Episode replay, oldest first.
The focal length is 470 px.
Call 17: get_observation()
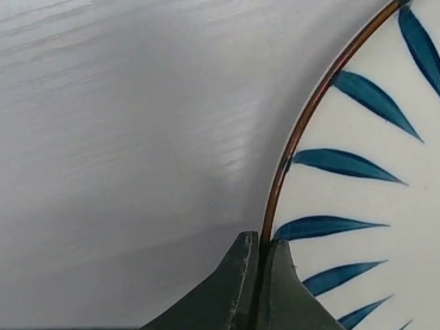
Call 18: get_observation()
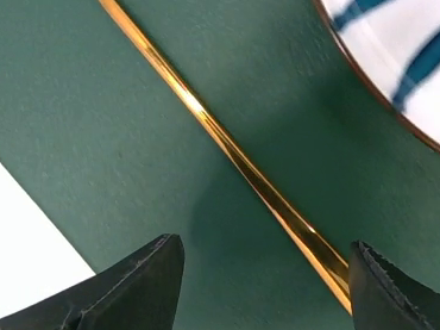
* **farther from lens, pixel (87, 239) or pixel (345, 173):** pixel (87, 239)
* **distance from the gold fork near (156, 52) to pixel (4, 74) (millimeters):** 54
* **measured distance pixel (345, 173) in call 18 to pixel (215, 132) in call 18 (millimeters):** 45
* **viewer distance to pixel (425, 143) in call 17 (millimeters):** 157
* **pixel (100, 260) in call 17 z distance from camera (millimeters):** 155
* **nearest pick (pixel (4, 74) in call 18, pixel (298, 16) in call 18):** pixel (298, 16) in call 18
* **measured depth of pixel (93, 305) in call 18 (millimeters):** 91
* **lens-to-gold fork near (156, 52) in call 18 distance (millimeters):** 154
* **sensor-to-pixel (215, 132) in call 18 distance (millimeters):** 156
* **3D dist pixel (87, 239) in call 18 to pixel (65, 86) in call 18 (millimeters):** 54
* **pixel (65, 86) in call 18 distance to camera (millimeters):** 164
